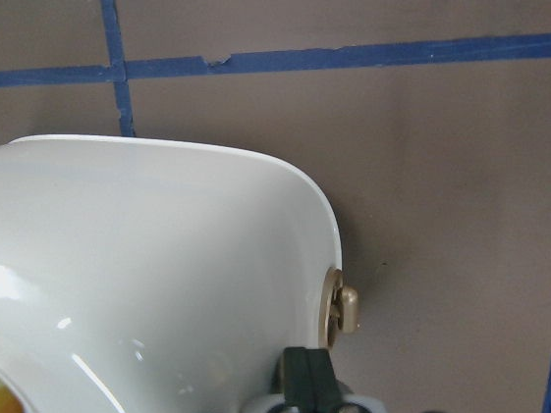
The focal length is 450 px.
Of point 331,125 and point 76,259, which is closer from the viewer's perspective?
point 76,259

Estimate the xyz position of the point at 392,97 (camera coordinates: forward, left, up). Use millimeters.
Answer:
(219, -56, 53)

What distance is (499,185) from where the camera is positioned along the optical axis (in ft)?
0.710

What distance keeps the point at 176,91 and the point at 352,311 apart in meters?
0.152

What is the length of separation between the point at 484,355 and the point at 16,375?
0.745 ft

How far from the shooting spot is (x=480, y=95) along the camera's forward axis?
0.678 feet

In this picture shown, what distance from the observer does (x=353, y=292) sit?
200mm

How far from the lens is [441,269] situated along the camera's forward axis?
0.239 metres

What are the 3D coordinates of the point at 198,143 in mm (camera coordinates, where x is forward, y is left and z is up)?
(257, 43, 36)

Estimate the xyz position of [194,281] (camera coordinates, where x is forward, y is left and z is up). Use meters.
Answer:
(0.133, 0.024, -0.022)

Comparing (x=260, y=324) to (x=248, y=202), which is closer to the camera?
(x=260, y=324)

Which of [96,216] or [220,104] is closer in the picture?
[96,216]

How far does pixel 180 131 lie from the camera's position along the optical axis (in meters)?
0.262

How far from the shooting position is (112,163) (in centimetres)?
20.1

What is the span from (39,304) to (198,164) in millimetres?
108

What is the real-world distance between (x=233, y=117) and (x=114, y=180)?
89mm

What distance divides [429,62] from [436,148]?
4.1cm

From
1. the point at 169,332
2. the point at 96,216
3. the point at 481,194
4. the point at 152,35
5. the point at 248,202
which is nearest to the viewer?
the point at 169,332

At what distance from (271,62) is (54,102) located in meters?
0.145

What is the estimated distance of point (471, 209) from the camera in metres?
0.224

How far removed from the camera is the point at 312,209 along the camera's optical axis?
0.222 metres

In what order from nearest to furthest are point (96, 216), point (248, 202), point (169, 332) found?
point (169, 332) < point (96, 216) < point (248, 202)

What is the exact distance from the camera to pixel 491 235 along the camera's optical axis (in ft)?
0.739
